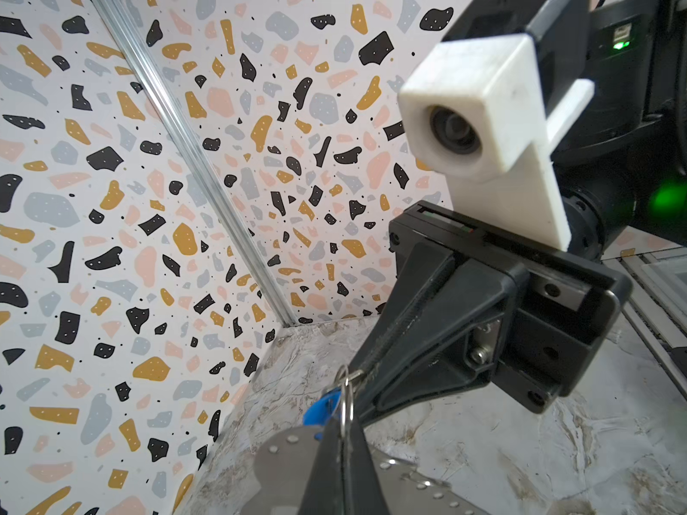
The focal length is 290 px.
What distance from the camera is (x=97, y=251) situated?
477 millimetres

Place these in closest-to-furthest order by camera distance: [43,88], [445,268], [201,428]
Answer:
[445,268], [43,88], [201,428]

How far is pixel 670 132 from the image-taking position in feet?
0.50

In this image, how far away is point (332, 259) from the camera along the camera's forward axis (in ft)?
2.40

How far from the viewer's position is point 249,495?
1.453 feet

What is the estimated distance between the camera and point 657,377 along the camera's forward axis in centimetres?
37.2

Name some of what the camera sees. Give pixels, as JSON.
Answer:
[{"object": "blue key", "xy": [320, 412]}]

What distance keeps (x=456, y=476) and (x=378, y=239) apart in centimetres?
43.5

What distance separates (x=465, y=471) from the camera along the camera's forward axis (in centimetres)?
36.3

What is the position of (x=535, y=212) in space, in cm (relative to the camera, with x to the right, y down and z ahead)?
(7.3, -1.6, 11.3)

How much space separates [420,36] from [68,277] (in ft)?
2.16

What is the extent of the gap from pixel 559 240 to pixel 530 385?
62 millimetres

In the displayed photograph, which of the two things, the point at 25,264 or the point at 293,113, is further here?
the point at 293,113

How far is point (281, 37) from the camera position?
1.767ft

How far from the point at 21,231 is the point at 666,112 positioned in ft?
2.18

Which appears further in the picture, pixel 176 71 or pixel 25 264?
pixel 176 71

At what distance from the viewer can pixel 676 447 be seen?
1.021 feet

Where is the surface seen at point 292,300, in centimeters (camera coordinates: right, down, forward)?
(-15.0, 12.0, 83.5)
